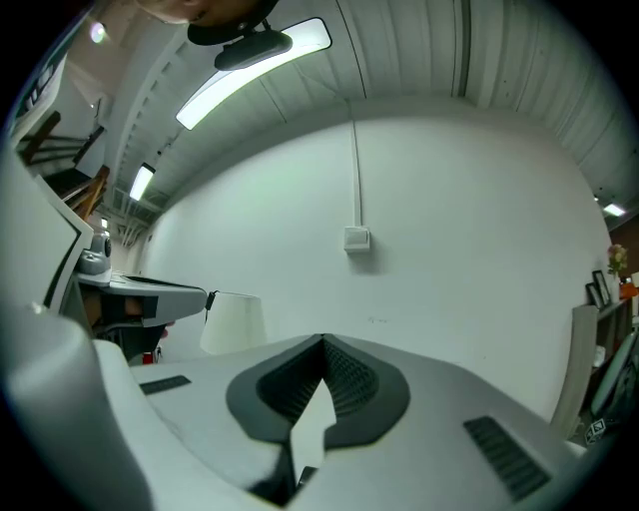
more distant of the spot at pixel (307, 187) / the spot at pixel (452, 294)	spot at pixel (307, 187)
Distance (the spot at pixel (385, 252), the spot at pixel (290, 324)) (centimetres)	43
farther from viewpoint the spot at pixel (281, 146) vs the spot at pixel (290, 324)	spot at pixel (281, 146)
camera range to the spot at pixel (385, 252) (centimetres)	47
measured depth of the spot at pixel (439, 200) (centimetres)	45
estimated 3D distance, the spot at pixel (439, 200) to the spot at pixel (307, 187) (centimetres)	56
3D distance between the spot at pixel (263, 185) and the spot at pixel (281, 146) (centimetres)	36
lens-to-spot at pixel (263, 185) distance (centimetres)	82
